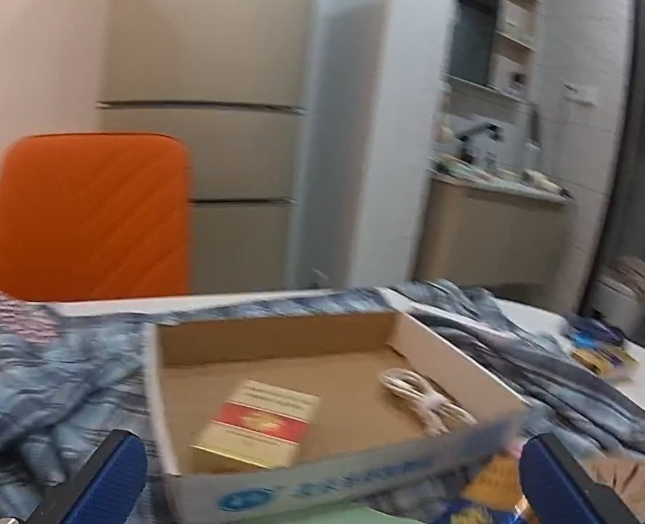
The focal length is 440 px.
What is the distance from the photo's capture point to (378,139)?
1.316 metres

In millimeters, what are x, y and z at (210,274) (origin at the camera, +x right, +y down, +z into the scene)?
(-298, 31, 1156)

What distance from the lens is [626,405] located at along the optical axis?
322mm

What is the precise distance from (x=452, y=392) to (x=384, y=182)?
1.085 metres

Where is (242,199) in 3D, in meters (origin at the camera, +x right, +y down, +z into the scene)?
(-0.207, -0.163, 1.129)

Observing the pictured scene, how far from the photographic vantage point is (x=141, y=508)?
20.3cm

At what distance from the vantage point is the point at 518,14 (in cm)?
181.5

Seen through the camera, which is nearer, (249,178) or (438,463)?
(438,463)

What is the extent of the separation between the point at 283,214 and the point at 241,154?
0.202 metres

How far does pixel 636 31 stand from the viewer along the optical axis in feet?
4.874

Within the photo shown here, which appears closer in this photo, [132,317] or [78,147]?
[132,317]

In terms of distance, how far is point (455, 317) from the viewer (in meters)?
0.475

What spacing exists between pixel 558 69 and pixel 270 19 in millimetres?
1672

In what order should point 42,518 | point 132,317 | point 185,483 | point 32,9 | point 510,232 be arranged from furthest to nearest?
point 510,232 > point 32,9 > point 132,317 > point 185,483 > point 42,518

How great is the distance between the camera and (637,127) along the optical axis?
1664mm

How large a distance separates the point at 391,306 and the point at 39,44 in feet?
4.778

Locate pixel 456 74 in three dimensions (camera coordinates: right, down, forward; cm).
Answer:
(59.1, -85.1, 179.6)

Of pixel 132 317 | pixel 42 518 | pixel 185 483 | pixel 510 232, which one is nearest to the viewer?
pixel 42 518

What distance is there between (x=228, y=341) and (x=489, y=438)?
0.740 ft

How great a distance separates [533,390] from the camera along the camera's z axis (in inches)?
14.44

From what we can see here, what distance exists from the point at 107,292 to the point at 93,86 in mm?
1045

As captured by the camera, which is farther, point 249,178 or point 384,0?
point 384,0

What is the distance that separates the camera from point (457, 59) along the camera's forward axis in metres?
1.774
